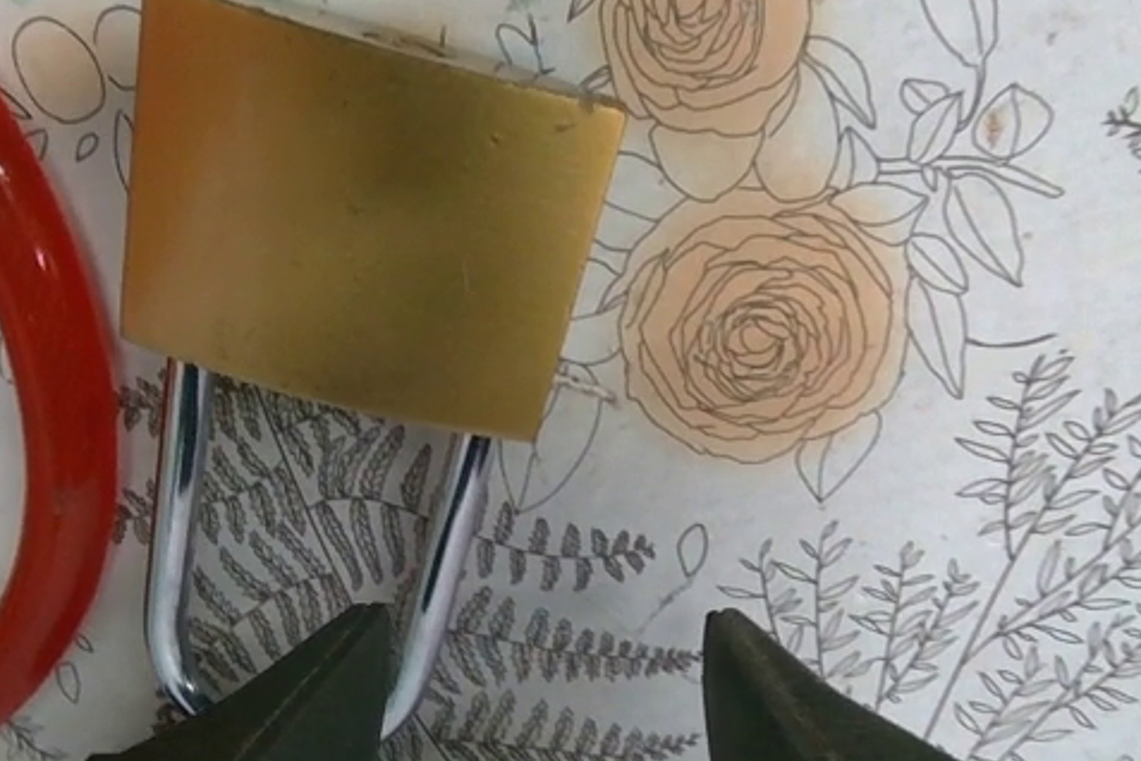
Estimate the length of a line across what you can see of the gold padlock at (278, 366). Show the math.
Physical span ≈ 5.5 cm
Edges: (120, 327), (536, 431)
Apparent span = √((536 − 120)² + (431 − 327)²) = 429 px
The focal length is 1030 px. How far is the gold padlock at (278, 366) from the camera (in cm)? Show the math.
Distance = focal length × physical span / apparent span = 1030 × 5.5 / 429 = 13.2 cm
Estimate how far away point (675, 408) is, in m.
0.150
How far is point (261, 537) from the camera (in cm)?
16.2
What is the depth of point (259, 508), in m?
0.159
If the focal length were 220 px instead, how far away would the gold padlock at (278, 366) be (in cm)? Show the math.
Distance = focal length × physical span / apparent span = 220 × 5.5 / 429 = 2.8 cm
